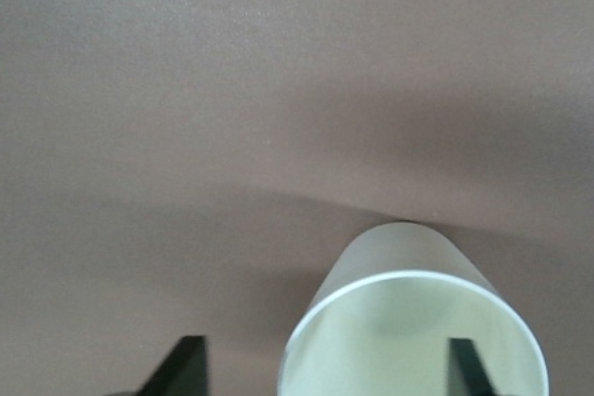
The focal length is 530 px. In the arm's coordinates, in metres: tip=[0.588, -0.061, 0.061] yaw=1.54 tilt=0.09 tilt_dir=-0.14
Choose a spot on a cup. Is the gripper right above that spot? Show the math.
Cup: at (362, 372)
Where the gripper would land: (336, 296)
Error right in the picture ~ 0.012 m
Error up in the picture ~ -0.021 m
Picture right, in the arm's axes = (cos(yaw), sin(yaw)) = (cos(1.54), sin(1.54)) = (0.031, 1.000)
Picture up, in the arm's axes = (-sin(yaw), cos(yaw)) = (-1.000, 0.031)
Move = error right * picture right + error up * picture up = 0.012 * (0.031, 1.000) + (-0.021) * (-1.000, 0.031) = (0.021, 0.011) m
Goal = tip + move = (0.588, -0.061) + (0.021, 0.011) = (0.609, -0.050) m
Length of the move = sqrt(0.021**2 + 0.011**2) = 0.024 m
Lined up (within 0.02 m)? 0.024 >= 0.02, so no
